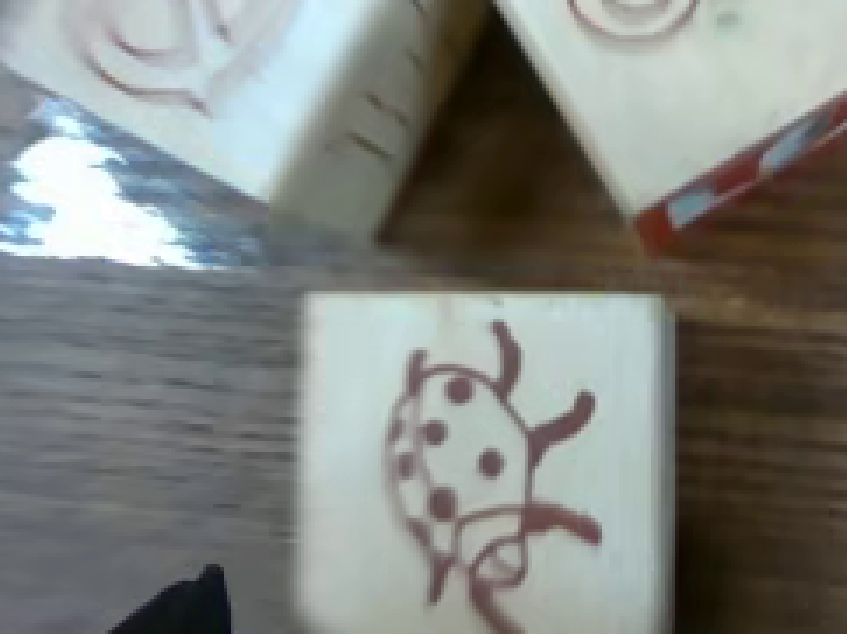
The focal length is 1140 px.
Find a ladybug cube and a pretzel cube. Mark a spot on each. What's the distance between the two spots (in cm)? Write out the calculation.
Ladybug cube: pixel (484, 576), depth ≈ 8.7 cm
Pretzel cube: pixel (250, 1), depth ≈ 9.4 cm
Difference in the image plane ≈ 4.9 cm
Depth difference = 9.4 - 8.7 = 0.7 cm
Total distance = √(difference in the image plane² + depth difference²) = √(4.9² + 0.7²) = 4.9 cm
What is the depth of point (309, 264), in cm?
12.3
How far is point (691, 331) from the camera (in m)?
0.12
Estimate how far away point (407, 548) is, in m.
0.09
